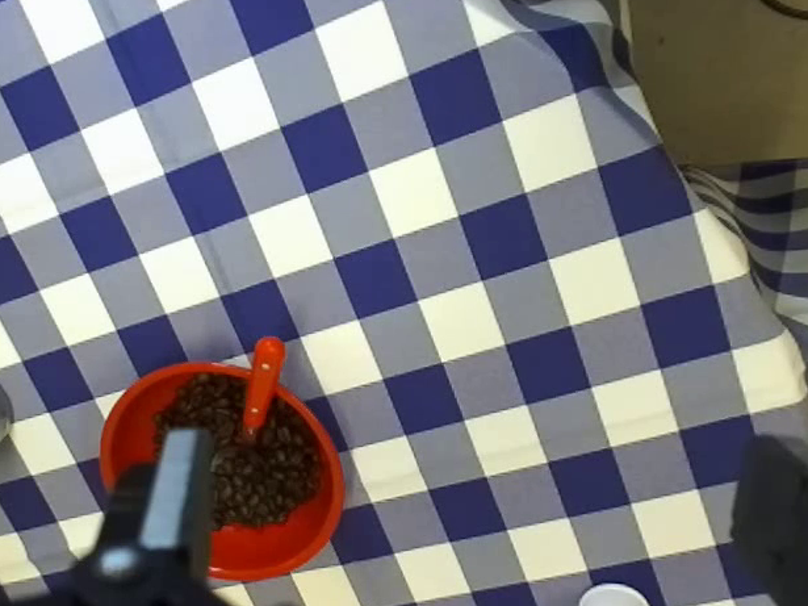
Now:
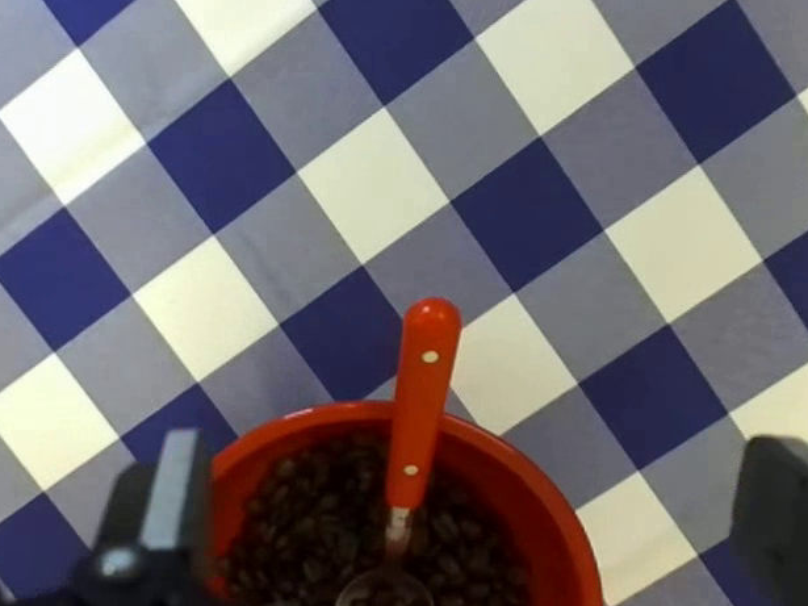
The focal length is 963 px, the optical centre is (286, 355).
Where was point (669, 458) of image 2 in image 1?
[423, 434]
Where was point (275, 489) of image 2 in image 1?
[194, 386]
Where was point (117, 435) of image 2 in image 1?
[115, 329]
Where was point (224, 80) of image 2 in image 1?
[216, 152]
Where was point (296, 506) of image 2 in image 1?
[205, 399]
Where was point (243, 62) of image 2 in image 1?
[230, 145]
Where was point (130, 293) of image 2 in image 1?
[138, 254]
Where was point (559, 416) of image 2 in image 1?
[365, 393]
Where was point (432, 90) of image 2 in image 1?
[336, 193]
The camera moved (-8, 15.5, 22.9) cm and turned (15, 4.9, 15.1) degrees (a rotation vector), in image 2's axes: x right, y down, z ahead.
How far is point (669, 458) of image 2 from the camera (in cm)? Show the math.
In image 1: (423, 434)
Lens distortion: small
With the camera's turn undone = (423, 434) rotated by (-15, -4.9, -15.1) degrees = (396, 664)
Shift in x = 396 − 669 = -273 px
Pixels from centre = 396 − 286 = 110 px
Depth = (focal length × move right − pixels from centre × move ahead) / shift = (963 × (-8) − 110 × 22.9) / (-273) = (-7704 − 2519) / (-273) = -10223 / (-273) = 37.4 cm
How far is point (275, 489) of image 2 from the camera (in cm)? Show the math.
In image 1: (194, 386)
Lens distortion: small
With the camera's turn undone = (194, 386) rotated by (-15, -4.9, -15.1) degrees = (151, 682)
Shift in y = 682 − 489 = 193 px
Pixels from centre = 682 − 355 = 327 px
Depth = (focal length × move down − pixels from centre × move ahead) / shift = (963 × 15.5 − 327 × 22.9) / 193 = (14926.5 − 7488.3) / 193 = 7438.2 / 193 = 38.5 cm
